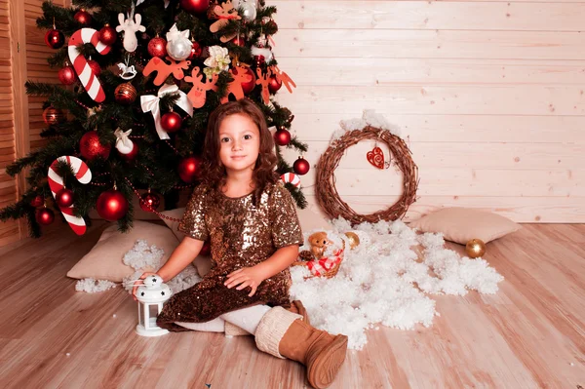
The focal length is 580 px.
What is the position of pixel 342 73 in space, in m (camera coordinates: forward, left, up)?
(3.03, -0.26, 0.63)

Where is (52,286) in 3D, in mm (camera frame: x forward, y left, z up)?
(2117, 879, -335)

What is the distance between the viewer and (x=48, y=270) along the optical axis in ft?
7.51

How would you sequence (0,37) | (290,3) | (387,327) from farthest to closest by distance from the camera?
1. (290,3)
2. (0,37)
3. (387,327)

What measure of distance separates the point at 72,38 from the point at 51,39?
0.14m

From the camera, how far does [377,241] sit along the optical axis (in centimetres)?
266

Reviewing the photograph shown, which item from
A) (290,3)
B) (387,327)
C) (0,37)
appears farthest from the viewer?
(290,3)

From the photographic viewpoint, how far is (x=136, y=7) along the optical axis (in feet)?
6.90

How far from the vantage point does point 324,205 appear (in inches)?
122

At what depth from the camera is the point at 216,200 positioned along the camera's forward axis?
1.79 m

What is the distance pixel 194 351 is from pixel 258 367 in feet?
0.68

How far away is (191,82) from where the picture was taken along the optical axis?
2.06 metres

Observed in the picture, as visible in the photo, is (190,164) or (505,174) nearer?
(190,164)

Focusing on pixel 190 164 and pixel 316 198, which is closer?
pixel 190 164

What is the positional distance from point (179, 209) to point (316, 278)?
0.68 meters

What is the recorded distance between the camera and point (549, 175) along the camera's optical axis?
313 centimetres

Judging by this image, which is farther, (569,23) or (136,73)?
(569,23)

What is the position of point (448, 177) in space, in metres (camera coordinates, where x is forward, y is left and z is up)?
(3.13, -0.84, 0.09)

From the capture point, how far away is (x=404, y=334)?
173 cm

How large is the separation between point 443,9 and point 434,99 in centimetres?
46

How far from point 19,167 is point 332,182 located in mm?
1567

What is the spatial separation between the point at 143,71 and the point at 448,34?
170 cm

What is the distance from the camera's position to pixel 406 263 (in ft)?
7.67
